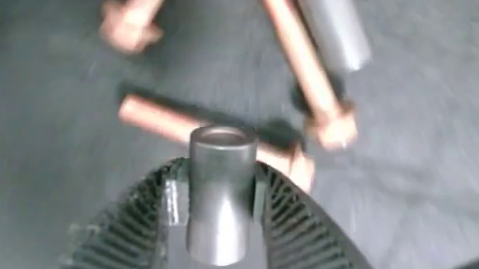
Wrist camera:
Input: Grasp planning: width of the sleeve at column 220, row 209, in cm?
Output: 1.8
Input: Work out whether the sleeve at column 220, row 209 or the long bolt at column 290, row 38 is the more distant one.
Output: long bolt
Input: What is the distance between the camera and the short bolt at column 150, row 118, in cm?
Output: 16.5
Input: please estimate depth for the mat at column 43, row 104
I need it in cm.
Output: 17.6
